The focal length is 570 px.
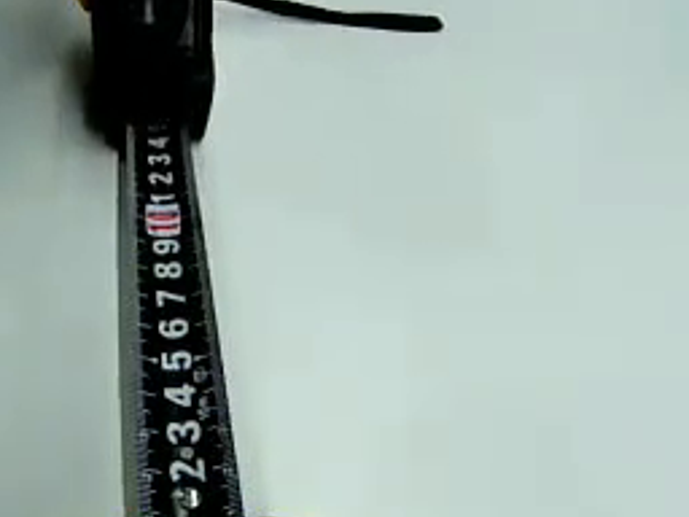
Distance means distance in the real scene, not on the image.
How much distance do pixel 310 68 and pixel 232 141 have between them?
0.234ft

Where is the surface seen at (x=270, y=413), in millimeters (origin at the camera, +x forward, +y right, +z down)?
(152, -19, 43)

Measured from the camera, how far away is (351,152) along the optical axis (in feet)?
0.757

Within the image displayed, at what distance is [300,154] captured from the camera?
8.84 inches

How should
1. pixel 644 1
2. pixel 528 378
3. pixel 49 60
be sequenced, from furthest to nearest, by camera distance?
1. pixel 644 1
2. pixel 49 60
3. pixel 528 378

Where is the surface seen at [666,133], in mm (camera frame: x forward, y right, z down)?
(308, 205, -73)

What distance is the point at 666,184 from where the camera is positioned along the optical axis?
0.889 feet

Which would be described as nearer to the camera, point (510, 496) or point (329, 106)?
point (510, 496)

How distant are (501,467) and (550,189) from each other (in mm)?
132

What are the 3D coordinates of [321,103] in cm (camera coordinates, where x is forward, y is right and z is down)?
(25.0, -0.9, -6.9)

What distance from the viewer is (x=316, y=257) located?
7.55 inches

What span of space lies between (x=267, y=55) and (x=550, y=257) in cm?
16.5

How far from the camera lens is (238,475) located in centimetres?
12.7

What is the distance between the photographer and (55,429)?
13.4 cm

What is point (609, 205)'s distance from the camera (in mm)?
246

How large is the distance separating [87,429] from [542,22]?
385 millimetres

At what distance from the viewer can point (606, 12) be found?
43.1 cm

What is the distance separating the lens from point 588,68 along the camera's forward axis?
33.7cm

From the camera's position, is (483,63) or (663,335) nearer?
(663,335)

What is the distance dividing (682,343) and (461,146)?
0.422ft

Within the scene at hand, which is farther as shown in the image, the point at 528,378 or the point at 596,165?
the point at 596,165

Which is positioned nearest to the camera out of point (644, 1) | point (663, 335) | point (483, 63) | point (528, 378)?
point (528, 378)

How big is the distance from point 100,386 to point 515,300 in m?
0.140
